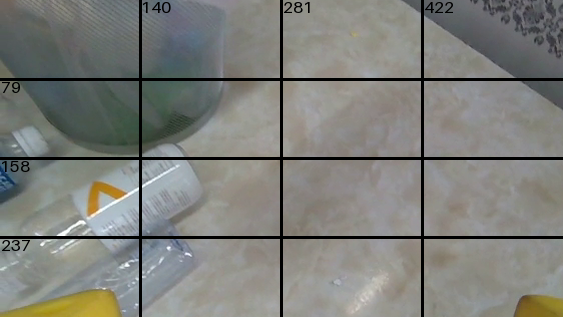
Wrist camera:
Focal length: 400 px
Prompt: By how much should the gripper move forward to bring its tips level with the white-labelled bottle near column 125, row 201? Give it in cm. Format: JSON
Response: {"estimate_cm": 22.6}

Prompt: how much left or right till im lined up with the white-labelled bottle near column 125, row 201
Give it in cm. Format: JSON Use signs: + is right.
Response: {"right_cm": -16.7}

